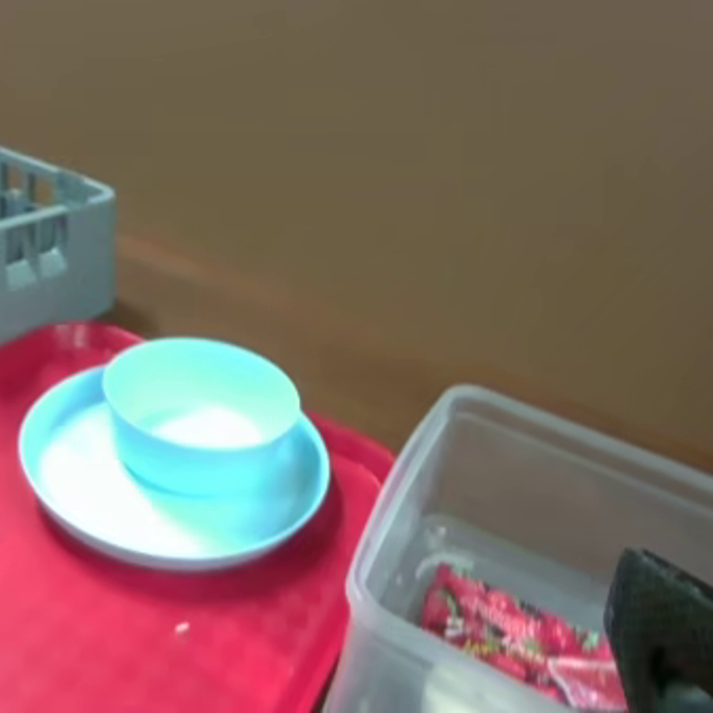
If this photo were flipped left to right, which half would the shiny red snack wrapper appear in, left or right? Answer: left
To get the shiny red snack wrapper more centred, should the arm rotate the camera a bit left? Answer: no
